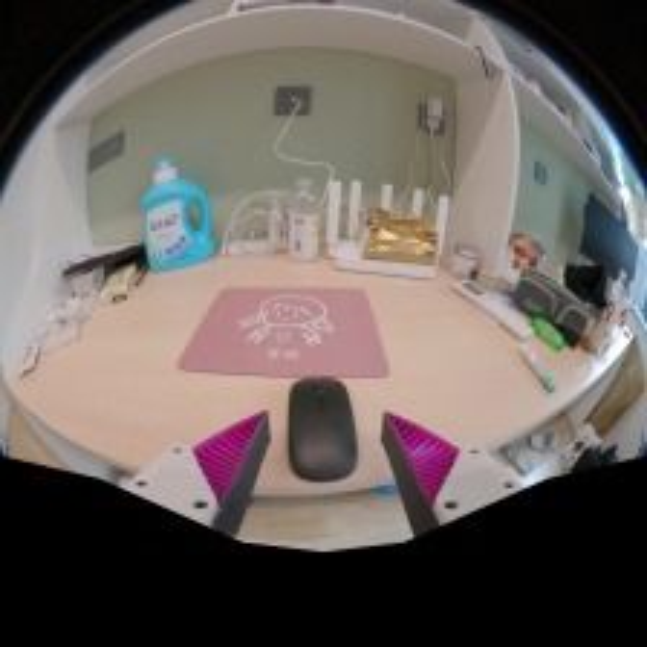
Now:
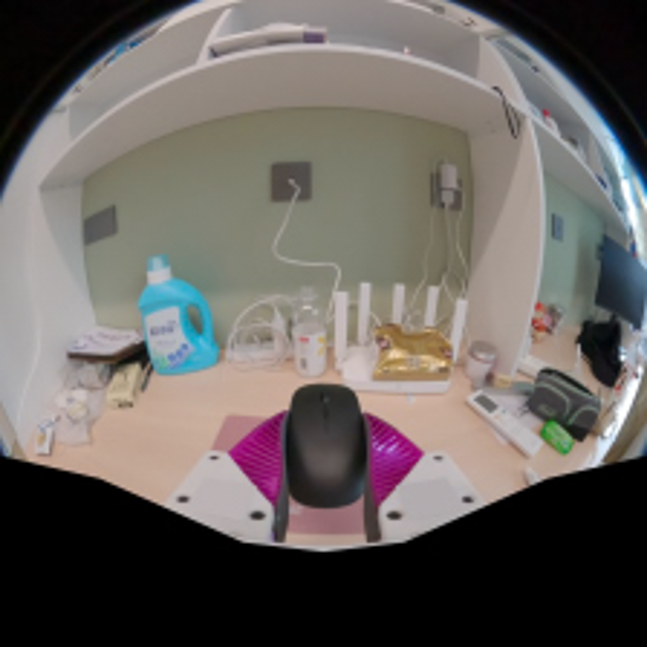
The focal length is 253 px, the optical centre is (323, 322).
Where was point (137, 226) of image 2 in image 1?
[144, 144]
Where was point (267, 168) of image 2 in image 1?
[272, 90]
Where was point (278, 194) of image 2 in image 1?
[281, 110]
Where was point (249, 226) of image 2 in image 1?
[252, 135]
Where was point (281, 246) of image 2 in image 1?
[281, 148]
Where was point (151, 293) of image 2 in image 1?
[156, 190]
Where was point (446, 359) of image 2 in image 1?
[431, 244]
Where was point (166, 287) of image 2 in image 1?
[171, 184]
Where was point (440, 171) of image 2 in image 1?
[427, 103]
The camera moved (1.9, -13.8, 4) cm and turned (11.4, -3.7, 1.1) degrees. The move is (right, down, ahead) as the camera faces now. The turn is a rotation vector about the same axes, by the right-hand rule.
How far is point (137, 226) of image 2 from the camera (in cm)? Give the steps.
Same point in image 1: (144, 144)
Lens distortion: too large to triangulate
Depth ≈ 49.7 cm
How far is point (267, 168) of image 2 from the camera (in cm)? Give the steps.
Same point in image 1: (272, 90)
Lens distortion: too large to triangulate
Depth ≈ 48.0 cm
